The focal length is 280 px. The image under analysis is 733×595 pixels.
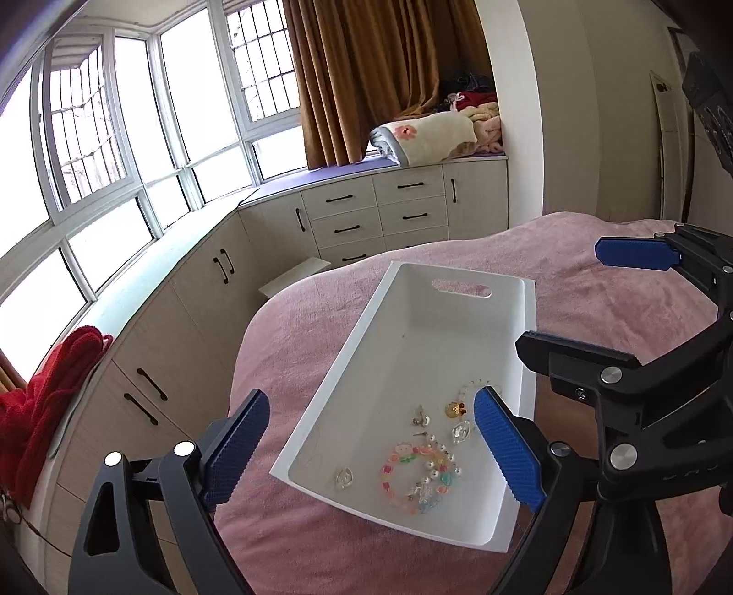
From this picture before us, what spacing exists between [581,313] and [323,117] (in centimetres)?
167.7

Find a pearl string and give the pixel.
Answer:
[440,457]

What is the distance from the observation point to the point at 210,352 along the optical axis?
0.911 meters

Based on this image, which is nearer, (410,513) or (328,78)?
(410,513)

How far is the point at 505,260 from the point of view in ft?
1.523

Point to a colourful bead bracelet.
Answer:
(407, 476)

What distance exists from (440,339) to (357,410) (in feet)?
0.536

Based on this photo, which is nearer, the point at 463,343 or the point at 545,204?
the point at 463,343

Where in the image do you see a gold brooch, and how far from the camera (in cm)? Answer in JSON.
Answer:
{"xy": [453, 409], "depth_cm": 30.5}

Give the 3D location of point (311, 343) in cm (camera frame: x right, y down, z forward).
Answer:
(-8.6, 4.0, 41.3)

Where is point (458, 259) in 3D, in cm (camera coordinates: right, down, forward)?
(16.3, -10.4, 49.0)

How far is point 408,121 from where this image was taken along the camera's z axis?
1.121 metres

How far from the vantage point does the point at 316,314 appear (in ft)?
1.489

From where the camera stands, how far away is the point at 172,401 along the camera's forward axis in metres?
0.657

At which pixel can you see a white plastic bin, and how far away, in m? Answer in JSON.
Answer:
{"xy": [348, 365], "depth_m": 0.258}

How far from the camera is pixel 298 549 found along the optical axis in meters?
0.202

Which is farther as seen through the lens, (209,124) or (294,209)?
(209,124)

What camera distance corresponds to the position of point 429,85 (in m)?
1.215

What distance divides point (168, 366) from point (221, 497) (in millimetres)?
830

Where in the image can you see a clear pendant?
(461,432)

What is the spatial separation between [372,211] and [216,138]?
53.54 inches

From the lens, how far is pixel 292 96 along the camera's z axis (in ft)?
4.817
